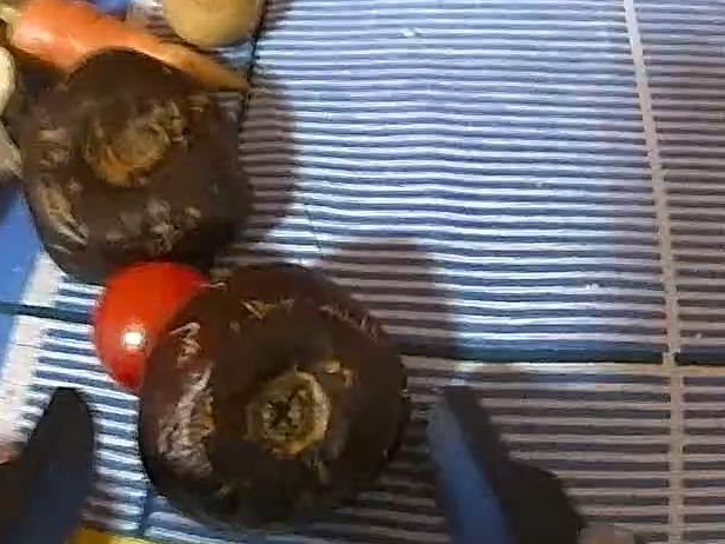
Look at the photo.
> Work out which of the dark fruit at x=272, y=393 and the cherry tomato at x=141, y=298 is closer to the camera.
The dark fruit.
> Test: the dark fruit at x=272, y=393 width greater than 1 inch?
Yes.
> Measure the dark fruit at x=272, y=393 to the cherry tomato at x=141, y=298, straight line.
Roughly 1.3 inches.
